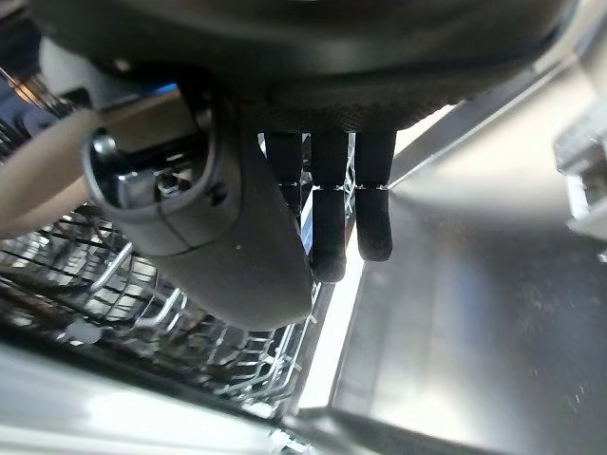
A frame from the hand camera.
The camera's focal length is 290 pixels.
(1) I'm trying to figure out if pixel x=60, y=352 or pixel x=513, y=72 is closer to the camera. Which?
Solution: Pixel x=513, y=72 sits closer.
(2) Estimate the distance between the camera and pixel x=327, y=248.
Solution: It's about 13.2cm away.
(3) Which is at less depth: pixel x=372, y=209 or pixel x=386, y=18?
Solution: Pixel x=386, y=18 is in front.
(4) Depth-wise, how much farther is pixel x=119, y=338 than pixel x=325, y=192?
Solution: Estimated 4.4cm.
(5) how far apart pixel x=386, y=18 and pixel x=119, y=338
Solution: Just about 21.6cm.
